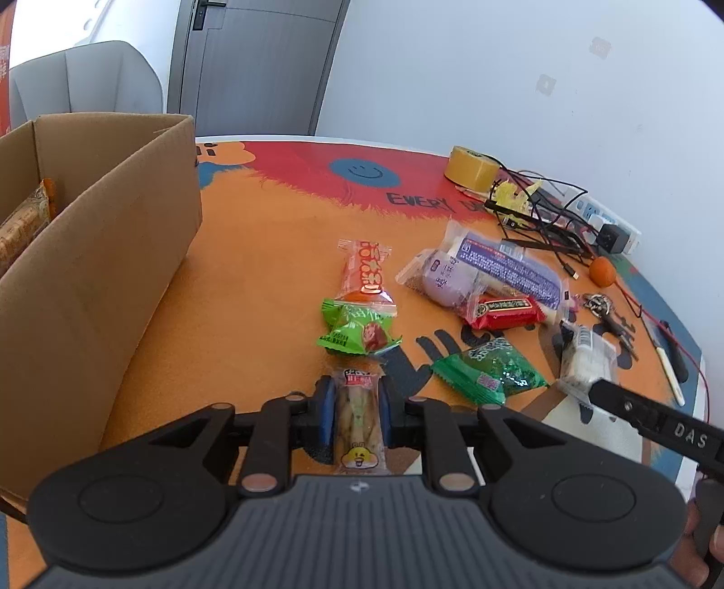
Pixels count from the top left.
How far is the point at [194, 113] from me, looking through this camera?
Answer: Roughly 1.43 meters.
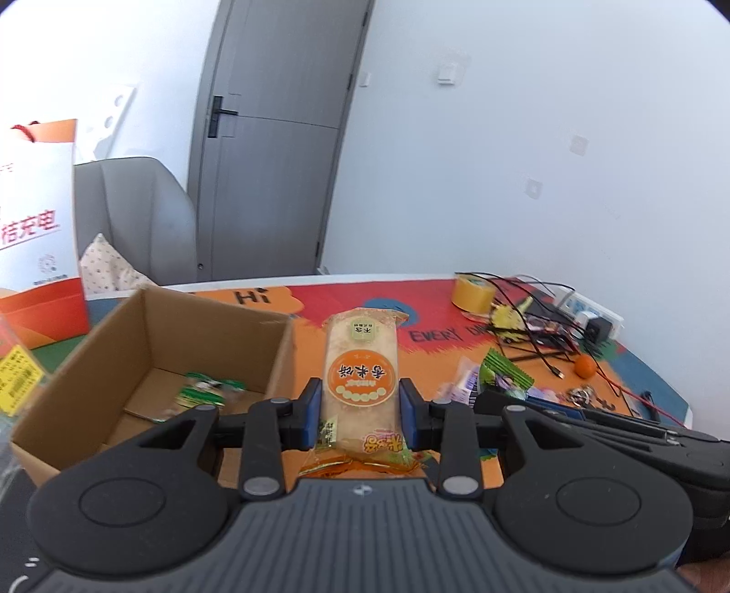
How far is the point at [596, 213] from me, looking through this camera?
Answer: Roughly 0.71 meters.
